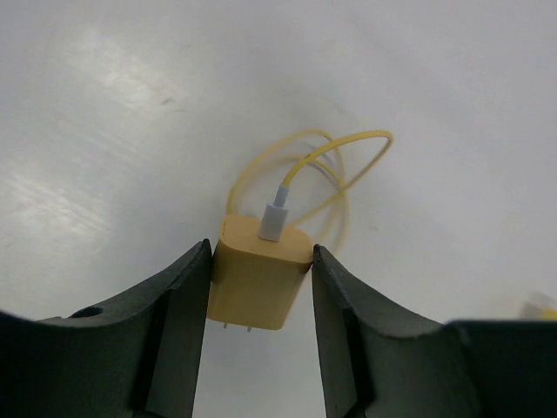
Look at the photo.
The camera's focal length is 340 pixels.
Q: Could you figure out which of pixel (224, 166) and pixel (90, 132) is farther away? Answer in a sentence.
A: In terms of distance to the camera, between pixel (224, 166) and pixel (90, 132) the larger belongs to pixel (224, 166).
Q: Could you figure out which of pixel (250, 120) and pixel (499, 310) is farther away? Answer in a sentence.
A: In terms of distance to the camera, between pixel (250, 120) and pixel (499, 310) the larger belongs to pixel (499, 310).
Q: Could you figure out which of pixel (366, 105) and pixel (193, 118) is farther away? Answer in a sentence.
A: In terms of distance to the camera, between pixel (366, 105) and pixel (193, 118) the larger belongs to pixel (366, 105).
Q: Estimate depth: pixel (204, 168). Use cm. Tell me briefly.
A: Looking through the camera, pixel (204, 168) is about 25.4 cm away.
